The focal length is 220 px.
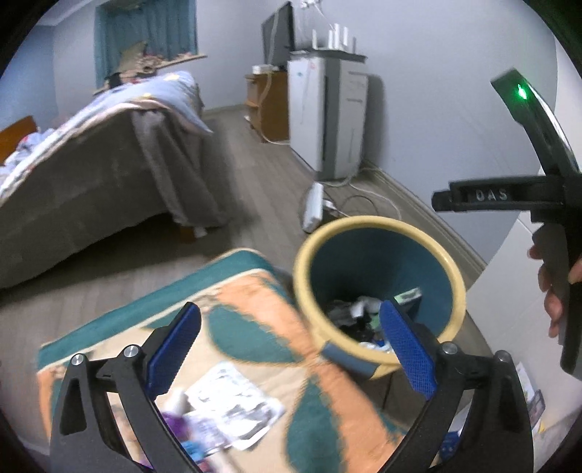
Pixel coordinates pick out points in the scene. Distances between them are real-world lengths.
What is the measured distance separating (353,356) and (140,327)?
0.285 meters

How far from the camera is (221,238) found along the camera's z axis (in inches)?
29.07

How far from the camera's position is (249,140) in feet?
4.928

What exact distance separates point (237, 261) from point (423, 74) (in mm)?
833

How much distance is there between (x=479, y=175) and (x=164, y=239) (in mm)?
1089

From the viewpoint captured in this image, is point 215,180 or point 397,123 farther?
point 215,180

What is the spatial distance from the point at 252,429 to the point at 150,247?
738 millimetres

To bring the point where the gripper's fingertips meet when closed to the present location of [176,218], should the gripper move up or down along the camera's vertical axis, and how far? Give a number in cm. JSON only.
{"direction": "up", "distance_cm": 9.3}

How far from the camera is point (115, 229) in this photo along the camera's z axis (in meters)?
0.570

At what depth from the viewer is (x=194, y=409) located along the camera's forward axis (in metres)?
0.184

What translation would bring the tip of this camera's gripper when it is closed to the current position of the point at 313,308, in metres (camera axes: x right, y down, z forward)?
(0.026, 0.044, 0.122)

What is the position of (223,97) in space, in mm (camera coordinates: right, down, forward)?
(-905, -1895, 2439)

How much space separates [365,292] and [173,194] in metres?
0.546

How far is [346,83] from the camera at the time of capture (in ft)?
2.362

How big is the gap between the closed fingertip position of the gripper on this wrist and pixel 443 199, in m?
0.146

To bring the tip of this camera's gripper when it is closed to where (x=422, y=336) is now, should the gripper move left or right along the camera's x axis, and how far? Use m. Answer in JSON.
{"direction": "right", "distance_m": 0.053}

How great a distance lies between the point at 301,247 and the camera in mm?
701

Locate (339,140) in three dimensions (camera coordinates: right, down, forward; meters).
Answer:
(0.207, -0.434, 0.896)

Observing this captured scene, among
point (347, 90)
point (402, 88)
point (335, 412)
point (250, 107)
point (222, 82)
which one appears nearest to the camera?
point (335, 412)

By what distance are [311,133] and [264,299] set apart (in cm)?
83.7

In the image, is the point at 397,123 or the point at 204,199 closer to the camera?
the point at 204,199

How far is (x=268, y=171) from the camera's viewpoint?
1.093 m

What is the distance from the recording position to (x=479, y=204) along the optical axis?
10.6 cm

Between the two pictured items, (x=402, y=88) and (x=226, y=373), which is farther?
(x=402, y=88)

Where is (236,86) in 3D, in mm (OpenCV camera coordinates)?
(-726, -2030, 2382)

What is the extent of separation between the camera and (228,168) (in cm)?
114.5

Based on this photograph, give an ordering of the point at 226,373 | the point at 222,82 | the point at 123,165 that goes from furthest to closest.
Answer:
the point at 222,82 > the point at 123,165 > the point at 226,373
